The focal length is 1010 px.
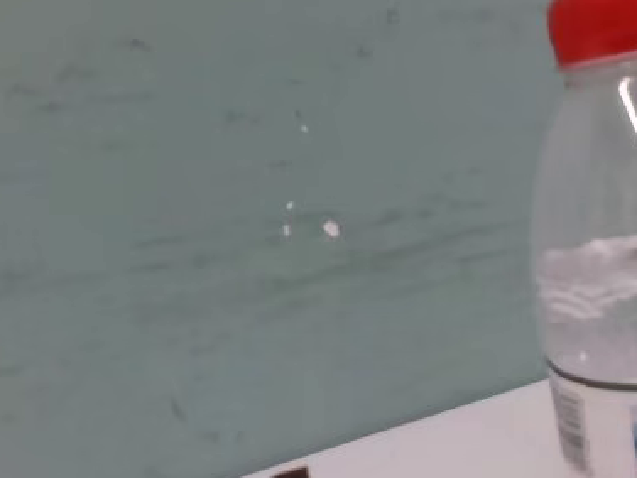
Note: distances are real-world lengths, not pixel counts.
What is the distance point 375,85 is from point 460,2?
0.068 metres

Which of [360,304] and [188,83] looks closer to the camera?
[188,83]

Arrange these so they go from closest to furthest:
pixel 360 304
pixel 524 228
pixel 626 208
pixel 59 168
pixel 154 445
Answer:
pixel 626 208, pixel 59 168, pixel 154 445, pixel 360 304, pixel 524 228

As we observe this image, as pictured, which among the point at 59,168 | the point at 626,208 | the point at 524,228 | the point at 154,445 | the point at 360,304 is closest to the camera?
the point at 626,208

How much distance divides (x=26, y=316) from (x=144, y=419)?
0.084 meters

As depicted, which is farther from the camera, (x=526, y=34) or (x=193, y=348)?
(x=526, y=34)

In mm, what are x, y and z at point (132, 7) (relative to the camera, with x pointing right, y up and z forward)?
(-93, 115, 506)

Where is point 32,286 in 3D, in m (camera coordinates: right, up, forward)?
(-0.143, -0.024, 0.503)

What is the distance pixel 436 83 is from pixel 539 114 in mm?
71

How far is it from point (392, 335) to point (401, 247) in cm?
5.1

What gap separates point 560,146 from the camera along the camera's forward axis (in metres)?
0.272

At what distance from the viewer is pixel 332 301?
56.9 centimetres

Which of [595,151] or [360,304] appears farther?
[360,304]

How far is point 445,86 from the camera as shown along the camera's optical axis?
1.904ft

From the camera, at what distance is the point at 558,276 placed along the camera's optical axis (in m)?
0.271

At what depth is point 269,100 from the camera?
0.540 meters

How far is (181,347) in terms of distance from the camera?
53.7cm

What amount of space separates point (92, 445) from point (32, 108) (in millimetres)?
175

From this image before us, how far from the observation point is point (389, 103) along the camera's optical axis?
0.568m

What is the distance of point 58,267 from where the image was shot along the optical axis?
0.507 m

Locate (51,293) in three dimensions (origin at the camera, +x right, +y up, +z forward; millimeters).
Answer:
(-135, -27, 507)

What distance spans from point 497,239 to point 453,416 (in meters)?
0.108

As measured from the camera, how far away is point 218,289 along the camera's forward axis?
1.778ft
